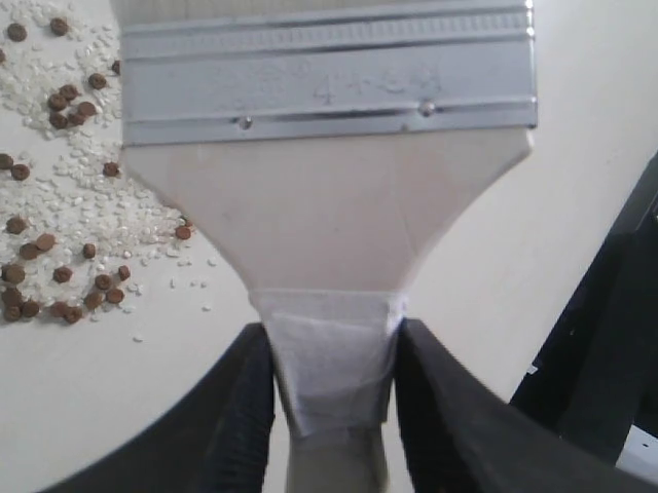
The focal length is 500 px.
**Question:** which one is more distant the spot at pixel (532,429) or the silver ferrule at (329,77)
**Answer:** silver ferrule at (329,77)

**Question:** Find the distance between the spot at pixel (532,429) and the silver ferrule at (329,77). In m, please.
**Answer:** 0.065

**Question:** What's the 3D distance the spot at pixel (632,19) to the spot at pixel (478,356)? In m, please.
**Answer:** 0.362

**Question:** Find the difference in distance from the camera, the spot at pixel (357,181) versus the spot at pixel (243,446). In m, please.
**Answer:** 0.024

